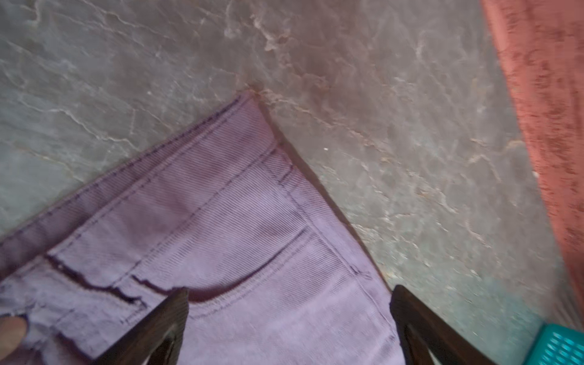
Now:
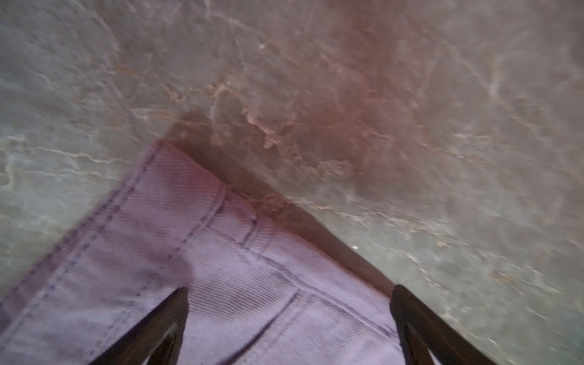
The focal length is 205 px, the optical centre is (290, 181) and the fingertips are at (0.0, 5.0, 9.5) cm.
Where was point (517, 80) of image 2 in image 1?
[432, 49]
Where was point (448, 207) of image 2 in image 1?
[389, 131]
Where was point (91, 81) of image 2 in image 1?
out of view
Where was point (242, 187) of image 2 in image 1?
[245, 78]
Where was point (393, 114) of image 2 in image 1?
[356, 50]
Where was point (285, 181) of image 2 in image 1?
[278, 81]
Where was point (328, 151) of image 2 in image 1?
[311, 66]
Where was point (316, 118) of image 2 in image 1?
[304, 38]
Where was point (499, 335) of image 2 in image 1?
[419, 240]
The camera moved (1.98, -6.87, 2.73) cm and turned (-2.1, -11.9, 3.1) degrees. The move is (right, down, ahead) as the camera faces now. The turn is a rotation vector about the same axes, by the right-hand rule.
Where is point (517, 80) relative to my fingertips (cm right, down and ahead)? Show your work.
Same point in image 1: (432, 49)
Lens distortion: small, but non-square pixels can throw off triangulation
Estimated depth ≈ 12.5 cm
Right of the camera ≈ 13.9 cm
Down from the camera ≈ -5.8 cm
From the fingertips = (right, down, depth) - fingertips = (13.9, -5.8, 12.5) - (0.0, 5.0, 9.5) = (13.9, -10.8, 3.0) cm
Between the fingers? no
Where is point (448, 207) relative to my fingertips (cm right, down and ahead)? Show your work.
Same point in image 1: (389, 131)
Lens distortion: small
Corrected for the turn = (389, 131) rotated by (2.1, 11.9, -3.1) degrees = (446, 108)
Shift in y = 108 - 207 = -99 px
Pixels from centre = 108 - 181 = -73 px
Depth = (focal length · move down - pixels from centre · move ahead) / shift = (205 · (-6.87) - (-73) · 2.73) / (-99) = (-1408.35 - (-199.29)) / (-99) = -1209.06 / (-99) = 12.2 cm
Right of the camera = (x - centre x) · depth / focal length = (448 - 290) · 12.2 / 205 = 9.4 cm
Down from the camera = (y - centre y) · depth / focal length = (207 - 181) · 12.2 / 205 = 1.5 cm
From the fingertips = (right, down, depth) - fingertips = (9.4, 1.5, 12.2) - (0.0, 5.0, 9.5) = (9.4, -3.5, 2.7) cm
Between the fingers? no
